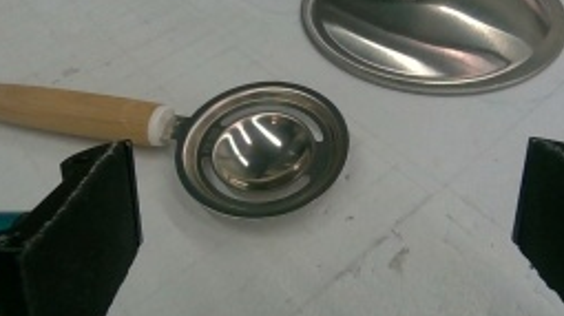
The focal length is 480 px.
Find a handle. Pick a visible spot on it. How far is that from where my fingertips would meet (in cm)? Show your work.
Where the fingertips would meet: pixel (313, 173), depth ~ 11.2 cm
Handle: pixel (102, 118), depth ~ 21.3 cm
Ahead = object depth - fingertip depth = 21.3 - 11.2 = 10.1 cm
Right of the fingertips ~ -8.6 cm
Down from the fingertips ~ -1.9 cm
Straight-line distance = sqrt(ahead**2 + right**2 + down**2) = sqrt(10.1**2 + (-8.6)**2 + (-1.9)**2) = 13.4 cm
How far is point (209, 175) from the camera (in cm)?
20.1
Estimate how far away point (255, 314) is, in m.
0.162
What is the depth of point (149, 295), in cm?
17.0
